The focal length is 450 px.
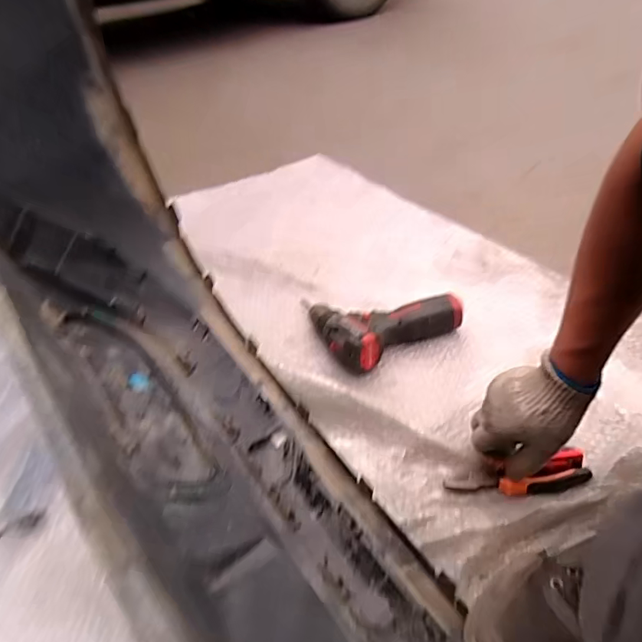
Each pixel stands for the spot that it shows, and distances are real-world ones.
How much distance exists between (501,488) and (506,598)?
0.129 meters

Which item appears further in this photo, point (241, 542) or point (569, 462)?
point (569, 462)

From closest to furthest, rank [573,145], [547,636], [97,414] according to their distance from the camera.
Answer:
[547,636] → [97,414] → [573,145]

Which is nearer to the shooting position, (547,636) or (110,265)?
(547,636)

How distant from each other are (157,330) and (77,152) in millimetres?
232

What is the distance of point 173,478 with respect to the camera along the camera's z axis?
45.2 centimetres

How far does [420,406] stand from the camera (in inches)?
22.99

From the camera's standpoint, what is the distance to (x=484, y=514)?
467 mm

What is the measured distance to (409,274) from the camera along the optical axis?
0.808 m

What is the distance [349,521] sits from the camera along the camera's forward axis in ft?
1.480

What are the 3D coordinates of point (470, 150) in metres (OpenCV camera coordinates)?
(0.389, -0.443, 1.174)

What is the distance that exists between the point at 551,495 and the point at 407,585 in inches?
7.23

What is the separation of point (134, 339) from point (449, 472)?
41.4 cm

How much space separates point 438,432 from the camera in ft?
1.794

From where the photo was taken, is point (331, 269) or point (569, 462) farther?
point (331, 269)

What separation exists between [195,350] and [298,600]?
1.024ft

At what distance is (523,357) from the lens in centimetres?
61.5

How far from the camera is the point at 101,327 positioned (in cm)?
55.2

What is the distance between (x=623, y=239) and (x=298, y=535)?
406mm

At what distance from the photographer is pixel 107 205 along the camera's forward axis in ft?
1.858

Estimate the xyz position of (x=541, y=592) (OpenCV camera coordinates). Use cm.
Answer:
(18.5, 22.7, 37.7)

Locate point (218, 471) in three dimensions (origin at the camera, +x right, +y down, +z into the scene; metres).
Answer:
(-0.112, 0.164, 0.492)

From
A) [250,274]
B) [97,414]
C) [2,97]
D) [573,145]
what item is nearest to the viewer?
[97,414]
